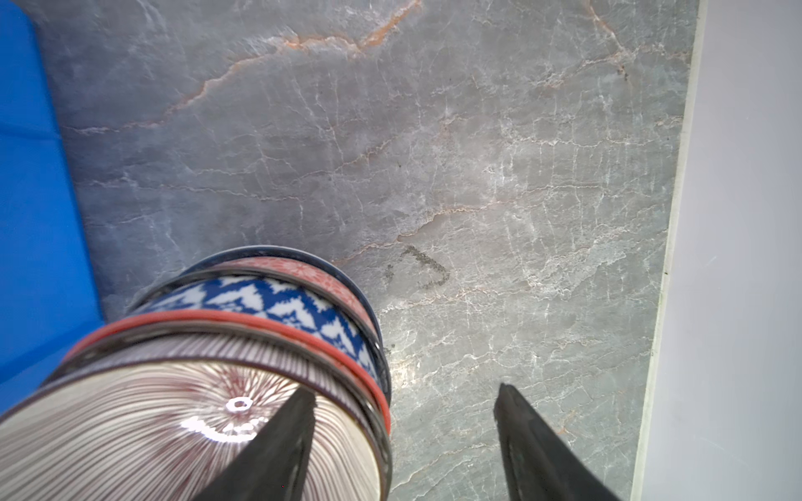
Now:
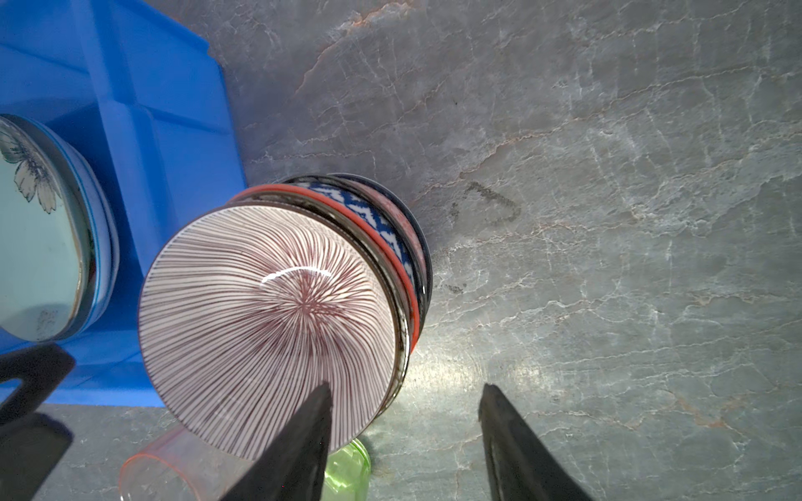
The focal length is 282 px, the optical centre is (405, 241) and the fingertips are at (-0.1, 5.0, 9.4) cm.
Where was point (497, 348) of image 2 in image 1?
[418, 402]
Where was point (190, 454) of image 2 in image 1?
out of view
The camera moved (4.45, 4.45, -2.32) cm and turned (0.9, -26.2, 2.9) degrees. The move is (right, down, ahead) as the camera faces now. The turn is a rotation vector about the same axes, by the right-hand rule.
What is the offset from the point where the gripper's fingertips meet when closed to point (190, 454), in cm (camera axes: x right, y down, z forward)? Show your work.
Match in image 1: out of view, so can't triangulate
Depth ≈ 20.5 cm
Right of the camera ≈ -15.7 cm
Down from the camera ≈ 14.5 cm
From the fingertips = (right, down, depth) - fingertips = (-15.7, 14.5, 20.5) - (-0.1, 5.0, 9.4) = (-15.6, 9.5, 11.1) cm
Is that point where the fingertips would close? no
